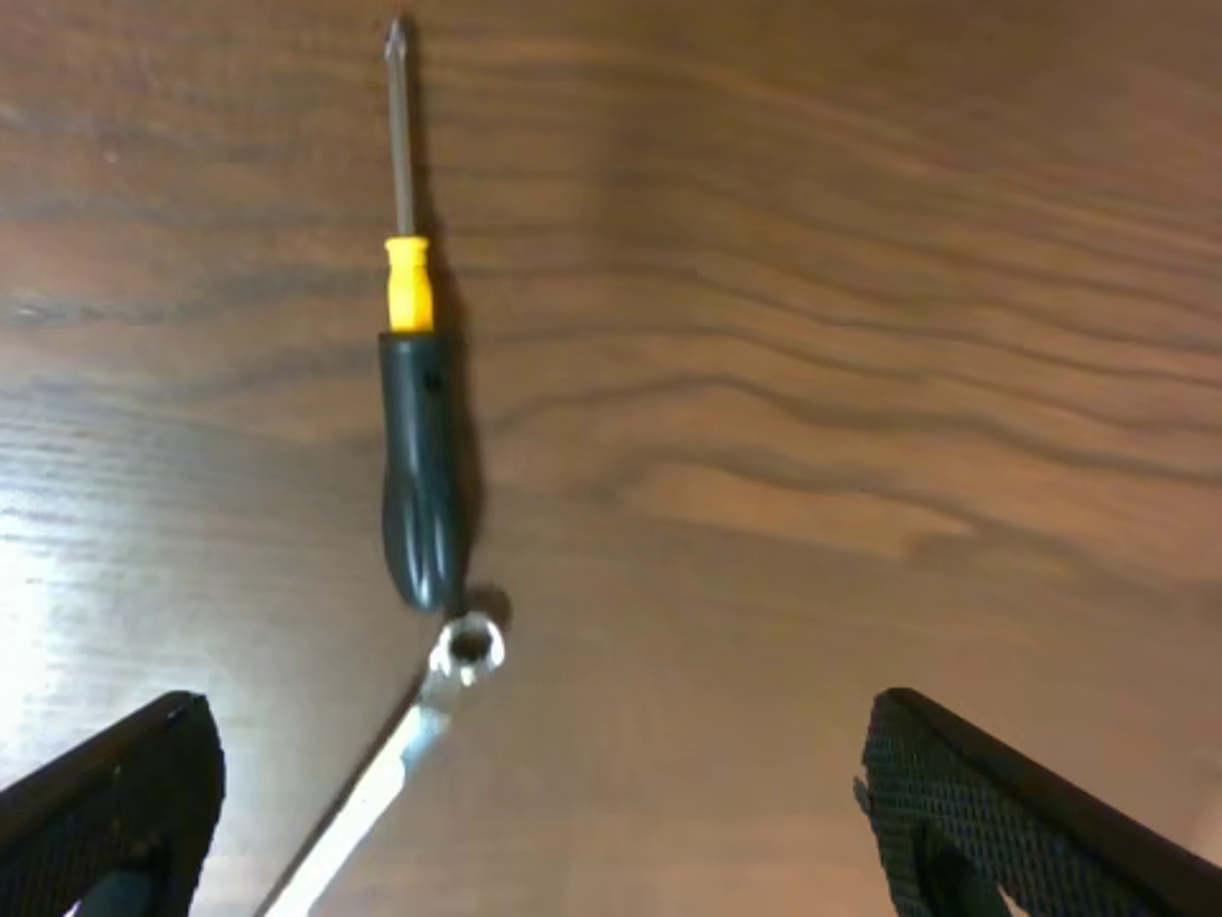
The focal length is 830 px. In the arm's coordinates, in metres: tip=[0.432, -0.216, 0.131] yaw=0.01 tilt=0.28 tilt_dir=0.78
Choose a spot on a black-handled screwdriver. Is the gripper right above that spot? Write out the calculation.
Black-handled screwdriver: at (423, 548)
Going straight down, the gripper lands at: (430, 479)
Offset right in the image ≈ -0.002 m
Offset up in the image ≈ -0.019 m
Image right, in the arm's axes = (cos(yaw), sin(yaw)) = (cos(0.01), sin(0.01)) = (1.000, 0.010)
Image up, in the arm's axes = (-sin(yaw), cos(yaw)) = (-0.010, 1.000)
Move = offset right * image right + offset up * image up = -0.002 * (1.000, 0.010) + (-0.019) * (-0.010, 1.000) = (-0.002, -0.019) m
New position = tip + move = (0.432, -0.216) + (-0.002, -0.019) = (0.430, -0.235) m
Length of the move = sqrt((-0.002)^2 + (-0.019)^2) = 0.019 m
Lined up (within 0.02 m)? 0.019 < 0.02, so yes
